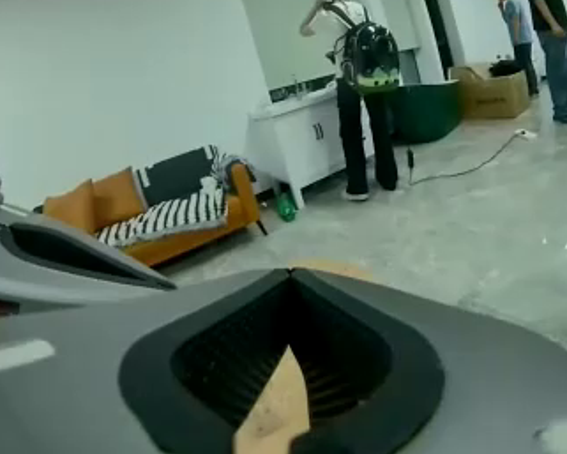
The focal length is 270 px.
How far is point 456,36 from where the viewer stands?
2790 mm

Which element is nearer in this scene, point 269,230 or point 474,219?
point 474,219

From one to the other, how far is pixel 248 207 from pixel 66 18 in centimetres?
197.6

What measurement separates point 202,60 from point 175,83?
0.936 ft

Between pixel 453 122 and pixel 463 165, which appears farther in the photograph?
pixel 453 122

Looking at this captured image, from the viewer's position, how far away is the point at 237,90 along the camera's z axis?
1952 millimetres

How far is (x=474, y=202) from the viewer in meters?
1.308

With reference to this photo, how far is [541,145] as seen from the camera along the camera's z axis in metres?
1.449

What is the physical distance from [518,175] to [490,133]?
0.985 metres

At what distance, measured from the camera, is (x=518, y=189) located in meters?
1.213

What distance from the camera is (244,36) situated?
5.940 ft

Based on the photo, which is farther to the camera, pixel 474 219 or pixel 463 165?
pixel 463 165

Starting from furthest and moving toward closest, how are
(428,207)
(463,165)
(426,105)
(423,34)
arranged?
1. (423,34)
2. (426,105)
3. (463,165)
4. (428,207)

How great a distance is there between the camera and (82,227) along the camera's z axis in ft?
4.739

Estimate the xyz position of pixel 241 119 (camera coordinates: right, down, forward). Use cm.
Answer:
(-36.0, -86.8, 204.5)

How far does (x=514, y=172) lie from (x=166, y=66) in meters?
2.588

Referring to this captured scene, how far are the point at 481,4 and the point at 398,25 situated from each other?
7.223 ft

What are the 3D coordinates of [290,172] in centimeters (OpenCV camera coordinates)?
(5.0, -38.4, 187.0)

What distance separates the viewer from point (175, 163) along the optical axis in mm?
1900

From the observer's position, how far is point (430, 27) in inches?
100.21

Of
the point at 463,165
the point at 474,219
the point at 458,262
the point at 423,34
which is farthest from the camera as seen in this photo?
the point at 423,34

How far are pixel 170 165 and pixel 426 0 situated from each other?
4070mm

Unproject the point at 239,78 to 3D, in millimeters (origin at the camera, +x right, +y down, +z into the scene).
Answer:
(-380, -1190, 1924)
